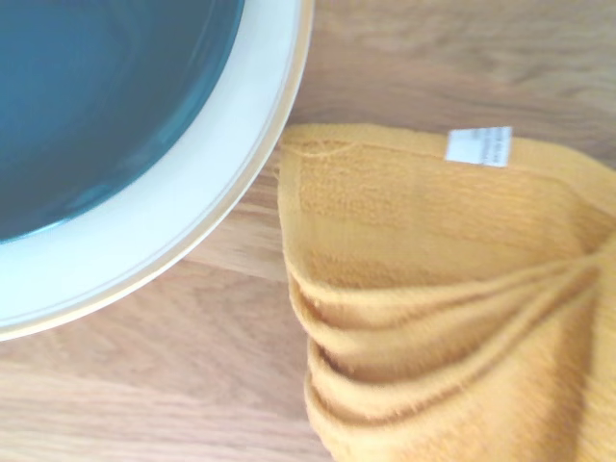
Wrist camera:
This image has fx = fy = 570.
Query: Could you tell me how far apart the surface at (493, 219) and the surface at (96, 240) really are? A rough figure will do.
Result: 0.15 m.
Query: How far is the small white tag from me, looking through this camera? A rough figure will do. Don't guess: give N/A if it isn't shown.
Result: 0.24 m.
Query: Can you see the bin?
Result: Nope.
